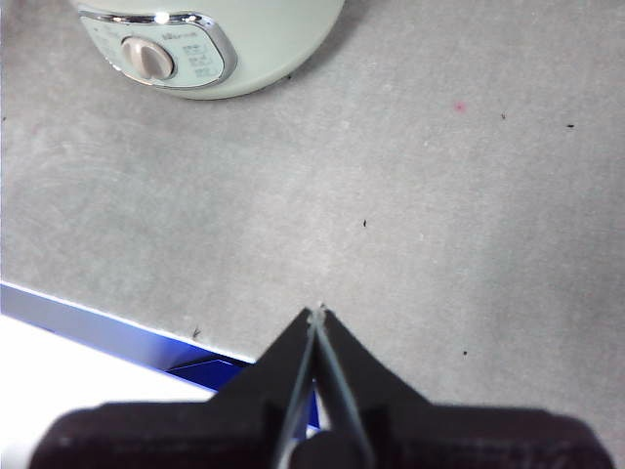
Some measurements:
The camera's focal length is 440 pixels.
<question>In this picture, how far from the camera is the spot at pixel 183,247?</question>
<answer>38.0 cm</answer>
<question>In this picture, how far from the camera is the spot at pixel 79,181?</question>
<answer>41.8 cm</answer>
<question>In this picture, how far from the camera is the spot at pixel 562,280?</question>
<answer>32.4 cm</answer>
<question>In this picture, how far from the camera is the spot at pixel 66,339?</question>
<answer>37.0 cm</answer>
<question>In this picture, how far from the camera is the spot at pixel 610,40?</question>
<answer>37.9 cm</answer>
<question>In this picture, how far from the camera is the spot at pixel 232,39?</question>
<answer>33.3 cm</answer>
